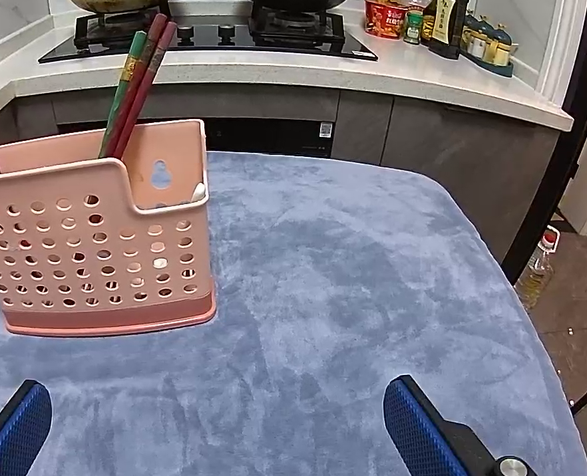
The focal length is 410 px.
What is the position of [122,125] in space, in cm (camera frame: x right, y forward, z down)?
(-11.7, 26.7, -8.2)

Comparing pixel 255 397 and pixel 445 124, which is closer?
pixel 255 397

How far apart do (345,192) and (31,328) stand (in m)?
0.371

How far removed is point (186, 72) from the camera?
733 millimetres

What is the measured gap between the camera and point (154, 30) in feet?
0.826

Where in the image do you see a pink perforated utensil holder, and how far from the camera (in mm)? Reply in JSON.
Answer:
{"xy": [89, 249], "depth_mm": 255}

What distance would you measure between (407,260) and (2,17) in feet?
3.656

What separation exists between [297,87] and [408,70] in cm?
26.5

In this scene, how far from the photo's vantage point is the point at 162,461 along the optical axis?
227 mm

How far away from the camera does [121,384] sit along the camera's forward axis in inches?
10.42

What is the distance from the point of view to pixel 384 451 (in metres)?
0.249

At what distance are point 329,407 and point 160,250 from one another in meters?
0.162

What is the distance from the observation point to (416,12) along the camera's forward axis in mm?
1093

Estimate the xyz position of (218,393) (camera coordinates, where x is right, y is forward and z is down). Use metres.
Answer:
(-0.050, 0.270, 0.108)

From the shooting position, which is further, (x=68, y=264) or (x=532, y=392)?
(x=532, y=392)

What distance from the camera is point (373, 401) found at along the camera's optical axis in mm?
277

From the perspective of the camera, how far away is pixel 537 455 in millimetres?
246

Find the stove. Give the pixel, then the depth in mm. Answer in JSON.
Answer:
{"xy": [209, 35], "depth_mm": 890}

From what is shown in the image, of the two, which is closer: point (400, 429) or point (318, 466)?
point (400, 429)

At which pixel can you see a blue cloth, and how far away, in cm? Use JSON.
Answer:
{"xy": [281, 322], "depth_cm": 32.5}
